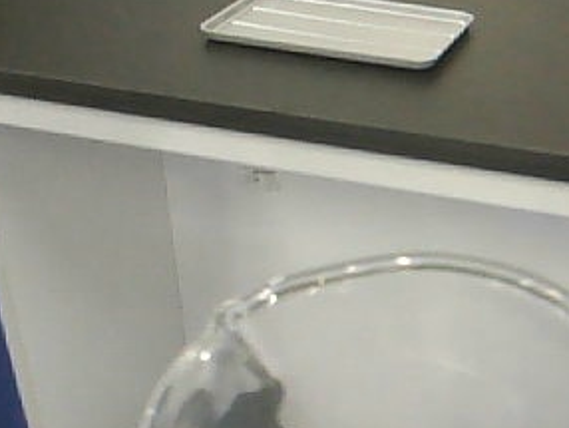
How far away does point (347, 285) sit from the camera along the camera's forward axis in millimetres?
115

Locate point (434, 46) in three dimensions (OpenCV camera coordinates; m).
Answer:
(0.138, -0.154, 0.899)

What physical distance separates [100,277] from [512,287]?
119.1 cm

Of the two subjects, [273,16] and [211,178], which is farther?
[211,178]

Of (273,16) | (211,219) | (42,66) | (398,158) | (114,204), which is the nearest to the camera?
(398,158)

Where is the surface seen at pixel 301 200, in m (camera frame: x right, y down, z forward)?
(0.023, -0.019, 1.300)

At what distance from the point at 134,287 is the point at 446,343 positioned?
4.119 ft

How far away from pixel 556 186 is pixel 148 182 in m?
0.716

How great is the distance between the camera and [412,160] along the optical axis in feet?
2.538

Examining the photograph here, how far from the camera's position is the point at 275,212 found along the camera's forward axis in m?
1.325

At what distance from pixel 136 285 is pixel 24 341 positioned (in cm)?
22.6

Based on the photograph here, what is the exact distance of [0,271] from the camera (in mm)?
1097

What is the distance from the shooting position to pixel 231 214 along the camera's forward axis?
135.8cm

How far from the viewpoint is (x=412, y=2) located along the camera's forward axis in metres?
1.029

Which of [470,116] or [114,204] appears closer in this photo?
[470,116]

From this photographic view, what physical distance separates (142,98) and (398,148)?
0.226 metres

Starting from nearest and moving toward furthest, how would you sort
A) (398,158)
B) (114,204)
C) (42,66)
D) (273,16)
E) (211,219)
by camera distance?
(398,158)
(42,66)
(273,16)
(114,204)
(211,219)

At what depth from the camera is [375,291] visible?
11.4cm

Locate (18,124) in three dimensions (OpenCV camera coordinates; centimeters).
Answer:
(-23.3, -7.9, 92.5)

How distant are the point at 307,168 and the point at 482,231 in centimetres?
44.6

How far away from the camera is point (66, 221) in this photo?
1.192 meters

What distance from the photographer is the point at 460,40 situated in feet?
3.052
